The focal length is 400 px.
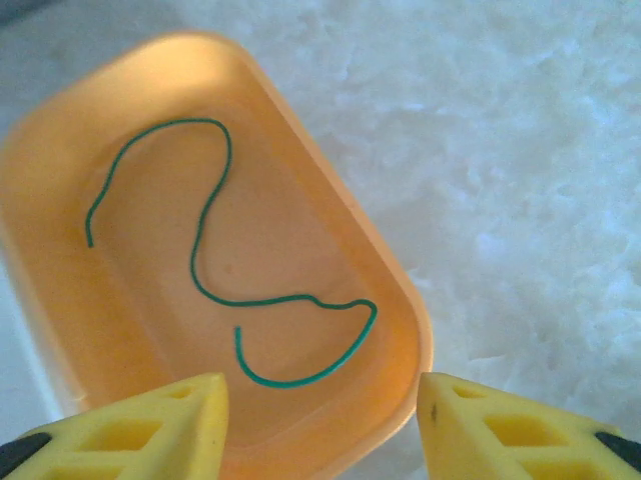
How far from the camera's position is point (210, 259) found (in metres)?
0.26

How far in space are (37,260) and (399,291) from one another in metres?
0.19

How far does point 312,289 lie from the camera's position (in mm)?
250

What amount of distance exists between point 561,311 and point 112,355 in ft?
0.87

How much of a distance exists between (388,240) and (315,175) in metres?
0.07

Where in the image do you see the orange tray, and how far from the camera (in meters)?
(300, 200), 0.259 meters

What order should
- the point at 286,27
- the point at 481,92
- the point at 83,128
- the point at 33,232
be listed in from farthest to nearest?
the point at 286,27 → the point at 481,92 → the point at 83,128 → the point at 33,232

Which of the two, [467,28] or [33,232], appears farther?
[467,28]

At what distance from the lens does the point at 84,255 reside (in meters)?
0.25

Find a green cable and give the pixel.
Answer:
[193,268]

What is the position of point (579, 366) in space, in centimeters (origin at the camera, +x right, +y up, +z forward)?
(15.5, -7.3, 23.3)

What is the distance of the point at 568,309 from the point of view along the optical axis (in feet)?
0.79

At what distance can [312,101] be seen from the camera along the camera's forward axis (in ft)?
0.91

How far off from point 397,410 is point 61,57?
0.34m

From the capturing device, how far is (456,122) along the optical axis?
0.880 feet

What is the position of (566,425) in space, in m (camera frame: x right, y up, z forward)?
(0.042, -0.031, 0.066)

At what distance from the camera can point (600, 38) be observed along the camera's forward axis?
273 millimetres

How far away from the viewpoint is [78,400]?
0.18 meters

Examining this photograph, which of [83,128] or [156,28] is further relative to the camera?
[156,28]
